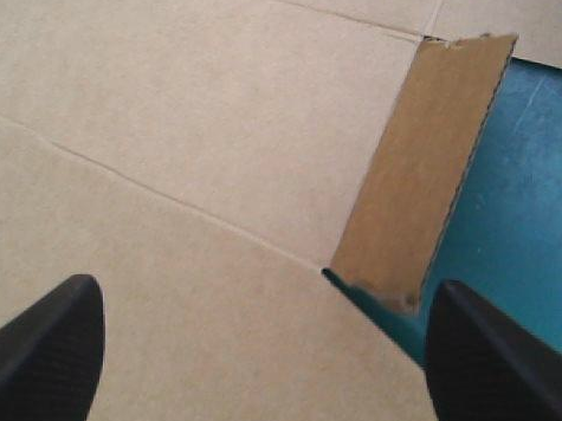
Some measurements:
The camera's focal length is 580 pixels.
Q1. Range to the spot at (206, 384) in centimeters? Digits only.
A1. 26.2

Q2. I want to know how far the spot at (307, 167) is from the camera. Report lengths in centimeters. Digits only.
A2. 24.6

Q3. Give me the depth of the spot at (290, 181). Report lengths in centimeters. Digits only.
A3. 24.9

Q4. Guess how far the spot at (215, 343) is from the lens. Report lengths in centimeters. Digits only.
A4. 26.1

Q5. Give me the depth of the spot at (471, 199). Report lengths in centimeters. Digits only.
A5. 22.4

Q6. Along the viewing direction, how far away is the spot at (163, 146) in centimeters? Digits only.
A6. 27.0

